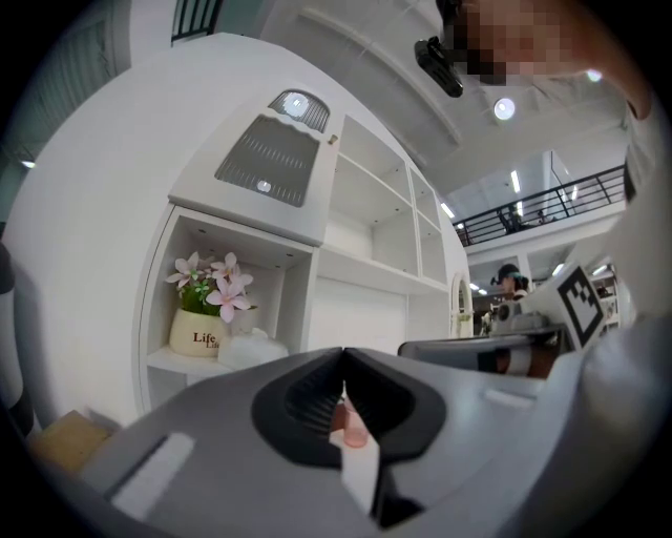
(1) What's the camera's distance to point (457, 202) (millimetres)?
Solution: 4728
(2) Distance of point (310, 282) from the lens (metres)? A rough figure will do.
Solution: 0.30
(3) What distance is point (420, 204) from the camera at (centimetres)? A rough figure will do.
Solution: 90
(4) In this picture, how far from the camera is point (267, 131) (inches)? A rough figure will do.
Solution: 11
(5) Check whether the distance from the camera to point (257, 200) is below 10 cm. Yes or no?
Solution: No.
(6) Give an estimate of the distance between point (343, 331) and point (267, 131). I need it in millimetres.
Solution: 679
